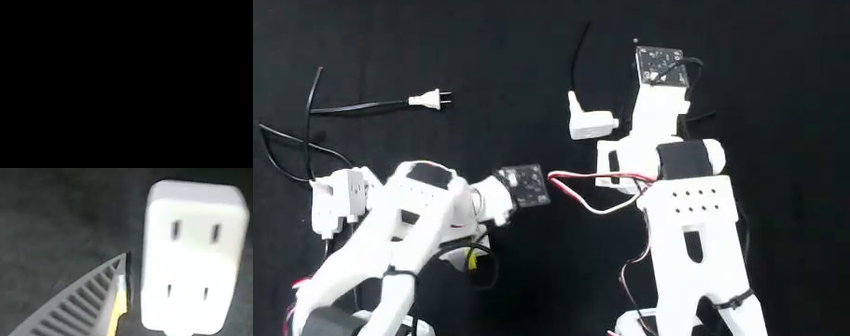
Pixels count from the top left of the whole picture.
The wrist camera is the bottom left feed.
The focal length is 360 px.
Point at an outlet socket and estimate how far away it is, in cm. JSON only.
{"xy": [196, 223], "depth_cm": 11.0}
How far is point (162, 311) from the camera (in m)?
0.125
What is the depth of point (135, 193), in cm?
12.8
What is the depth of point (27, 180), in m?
0.131
